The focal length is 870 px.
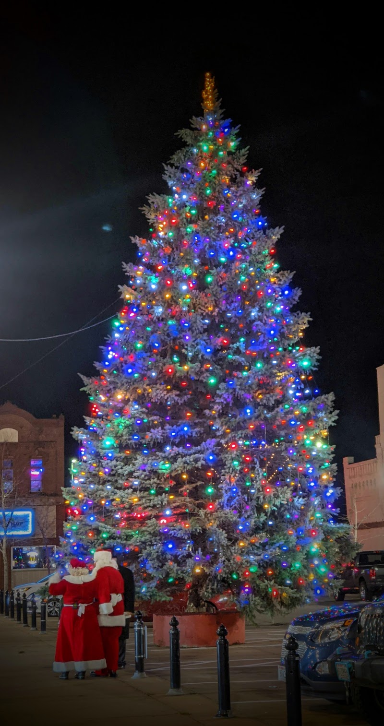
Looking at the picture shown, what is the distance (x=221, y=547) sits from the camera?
16.5m

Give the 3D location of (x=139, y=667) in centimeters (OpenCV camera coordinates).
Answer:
(-72, 423, 1202)

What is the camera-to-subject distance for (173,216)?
18828 millimetres

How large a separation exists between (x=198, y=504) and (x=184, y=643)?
3.03m

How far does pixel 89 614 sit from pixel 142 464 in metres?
5.89

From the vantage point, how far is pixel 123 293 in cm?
1891

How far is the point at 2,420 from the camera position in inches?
2137

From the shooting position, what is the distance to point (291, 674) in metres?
6.96

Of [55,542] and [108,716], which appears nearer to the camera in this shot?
[108,716]

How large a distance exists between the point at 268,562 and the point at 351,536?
11.6 ft

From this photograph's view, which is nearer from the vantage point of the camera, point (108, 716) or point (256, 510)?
point (108, 716)

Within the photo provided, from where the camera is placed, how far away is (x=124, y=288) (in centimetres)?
1881

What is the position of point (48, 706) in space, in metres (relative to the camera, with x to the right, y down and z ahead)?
(-1.60, 3.82, 9.66)

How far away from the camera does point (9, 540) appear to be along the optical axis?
52.4 m

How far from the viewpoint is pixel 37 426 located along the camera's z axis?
54.9 meters

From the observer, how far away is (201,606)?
17.3m

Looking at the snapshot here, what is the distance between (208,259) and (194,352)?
2.23 meters

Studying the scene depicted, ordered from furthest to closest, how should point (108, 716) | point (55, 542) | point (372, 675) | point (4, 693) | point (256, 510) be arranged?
point (55, 542), point (256, 510), point (4, 693), point (108, 716), point (372, 675)

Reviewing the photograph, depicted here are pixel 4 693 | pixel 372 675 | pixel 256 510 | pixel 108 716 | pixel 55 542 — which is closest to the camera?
pixel 372 675

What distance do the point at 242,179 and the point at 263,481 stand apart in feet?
22.3

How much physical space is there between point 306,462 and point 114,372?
4629mm

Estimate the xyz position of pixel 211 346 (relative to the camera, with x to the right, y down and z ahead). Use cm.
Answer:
(41, -34, 1764)

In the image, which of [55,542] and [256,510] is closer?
[256,510]
